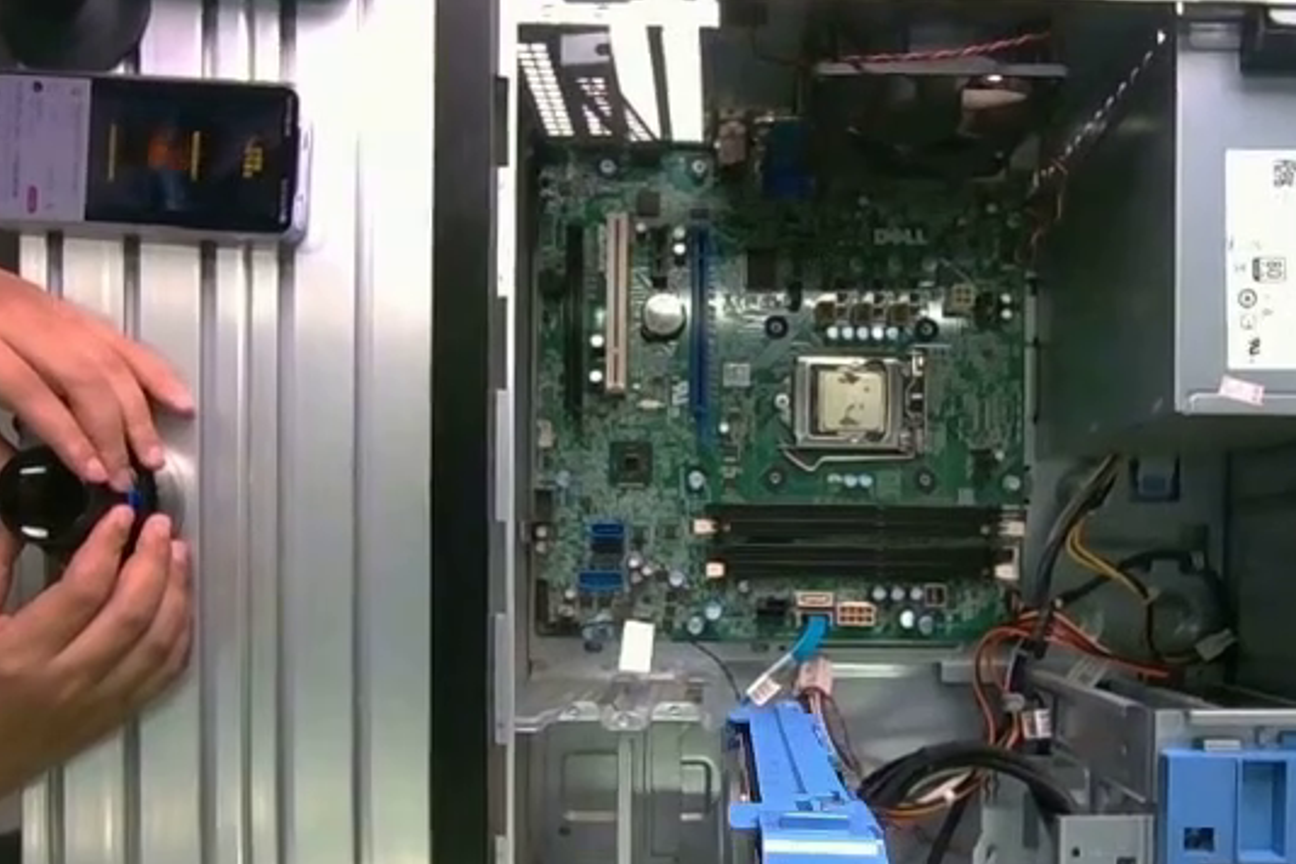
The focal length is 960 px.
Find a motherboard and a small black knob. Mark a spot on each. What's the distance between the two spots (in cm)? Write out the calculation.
Motherboard: at (782, 370), depth ≈ 48.4 cm
Small black knob: at (47, 503), depth ≈ 44.9 cm
Gap across the image ≈ 35.6 cm
Depth gap = 48.4 − 44.9 = 3.5 cm
Distance = √(gap across the image² + depth gap²) = √(35.6² + 3.5²) = 35.8 cm
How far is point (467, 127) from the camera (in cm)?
32.3
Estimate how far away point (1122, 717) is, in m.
0.358
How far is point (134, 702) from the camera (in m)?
0.480
